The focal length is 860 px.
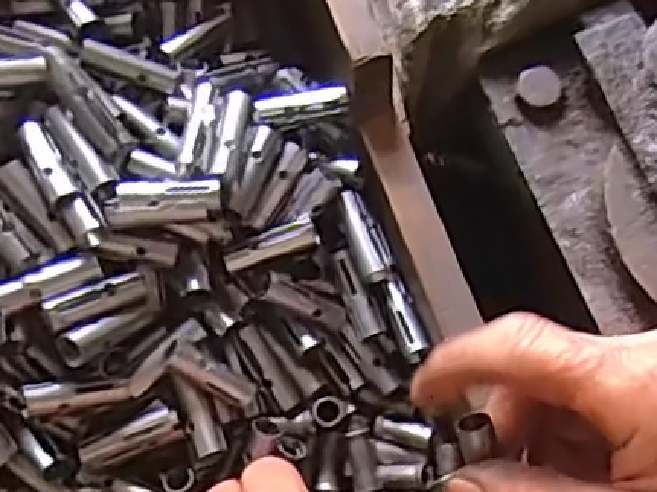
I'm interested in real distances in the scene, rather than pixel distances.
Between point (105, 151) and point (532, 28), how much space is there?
0.186m

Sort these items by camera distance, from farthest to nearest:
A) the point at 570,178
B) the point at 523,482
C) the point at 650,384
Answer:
the point at 570,178
the point at 523,482
the point at 650,384

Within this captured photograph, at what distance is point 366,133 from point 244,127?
48 millimetres

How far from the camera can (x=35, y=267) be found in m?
0.322

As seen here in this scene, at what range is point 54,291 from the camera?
0.319 m

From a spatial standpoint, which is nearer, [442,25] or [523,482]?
[523,482]

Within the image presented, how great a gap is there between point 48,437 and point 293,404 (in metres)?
0.093

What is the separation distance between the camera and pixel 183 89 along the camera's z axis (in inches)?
14.07

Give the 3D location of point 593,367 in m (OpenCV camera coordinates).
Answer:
(0.072, 0.033, 0.227)

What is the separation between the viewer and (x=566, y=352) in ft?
0.760

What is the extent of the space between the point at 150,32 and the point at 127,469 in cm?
18.0

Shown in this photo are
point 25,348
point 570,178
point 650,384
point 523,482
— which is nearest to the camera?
point 650,384

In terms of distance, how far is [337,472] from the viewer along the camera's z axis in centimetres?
34.5

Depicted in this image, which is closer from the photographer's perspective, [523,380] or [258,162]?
[523,380]

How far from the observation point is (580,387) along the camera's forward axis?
0.227 metres

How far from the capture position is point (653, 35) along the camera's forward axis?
357 millimetres

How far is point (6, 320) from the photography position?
0.320 meters

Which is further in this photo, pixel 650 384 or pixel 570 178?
pixel 570 178

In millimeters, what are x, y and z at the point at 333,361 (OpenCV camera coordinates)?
(2, 47, 350)

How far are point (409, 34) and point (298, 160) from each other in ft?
0.302

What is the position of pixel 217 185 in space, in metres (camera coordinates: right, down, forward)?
(-0.041, -0.022, 0.325)

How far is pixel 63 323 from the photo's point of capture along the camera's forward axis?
31.2 cm

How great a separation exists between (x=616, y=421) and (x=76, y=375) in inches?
7.82
